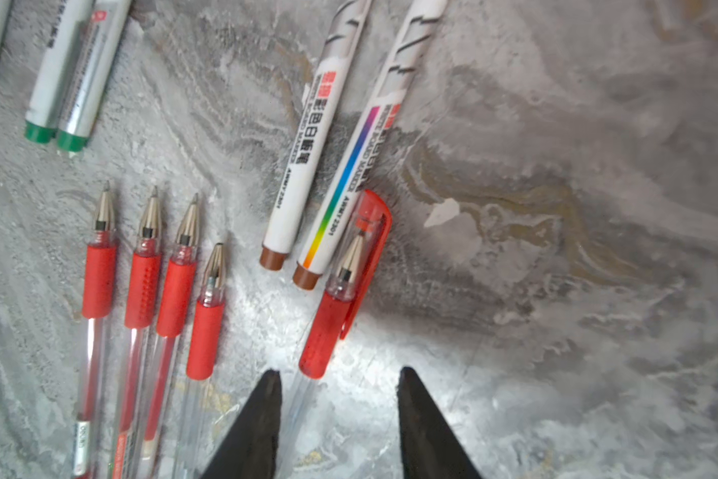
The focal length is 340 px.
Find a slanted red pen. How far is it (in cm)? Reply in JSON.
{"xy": [366, 233], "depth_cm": 11.4}
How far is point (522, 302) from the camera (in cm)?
11.1
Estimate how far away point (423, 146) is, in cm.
11.4
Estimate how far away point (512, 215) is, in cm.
10.9
